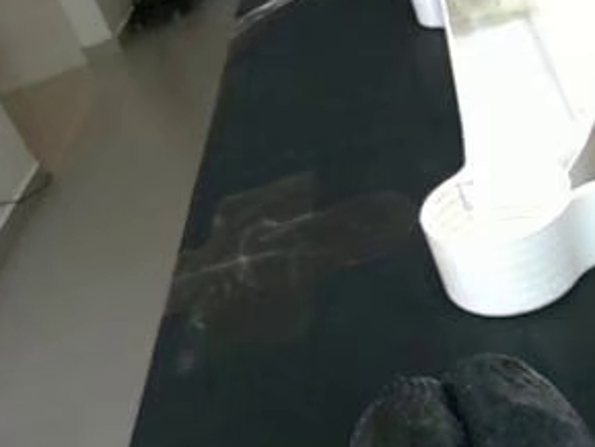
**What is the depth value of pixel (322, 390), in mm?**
It's 301 millimeters away.

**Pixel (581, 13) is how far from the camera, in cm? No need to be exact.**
About 45 centimeters from the camera.

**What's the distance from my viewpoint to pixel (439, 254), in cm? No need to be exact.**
30 centimeters.

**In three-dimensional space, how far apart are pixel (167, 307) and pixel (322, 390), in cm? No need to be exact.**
11 centimeters

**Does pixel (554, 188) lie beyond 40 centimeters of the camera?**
no

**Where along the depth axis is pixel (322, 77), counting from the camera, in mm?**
Estimated at 561 millimeters.

